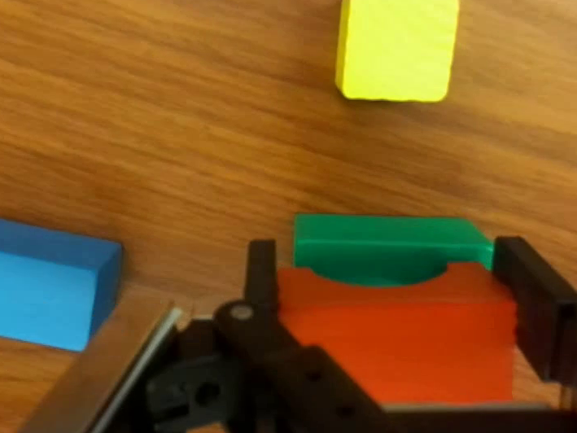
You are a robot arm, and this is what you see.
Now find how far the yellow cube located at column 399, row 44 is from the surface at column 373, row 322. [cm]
7.5 cm.
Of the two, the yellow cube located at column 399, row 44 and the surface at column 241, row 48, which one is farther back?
The surface at column 241, row 48.
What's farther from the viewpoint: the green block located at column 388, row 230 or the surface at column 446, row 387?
The green block located at column 388, row 230.
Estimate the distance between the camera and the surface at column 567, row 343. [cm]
12.6 cm.
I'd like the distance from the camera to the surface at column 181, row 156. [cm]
20.3 cm.
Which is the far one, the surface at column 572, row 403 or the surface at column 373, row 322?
The surface at column 373, row 322.
